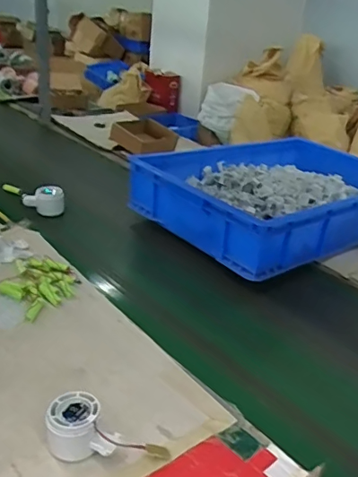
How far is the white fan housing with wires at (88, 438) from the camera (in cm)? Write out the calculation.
Edges: (50, 452), (167, 449)
Physical size: about 13.1 cm
Apparent size = sqrt((167 - 50)^2 + (452 - 449)^2) = 117 px
Focal length: about 510 px
Distance = focal length * physical size / apparent size = 510 * 13.1 / 117 = 57.1 cm
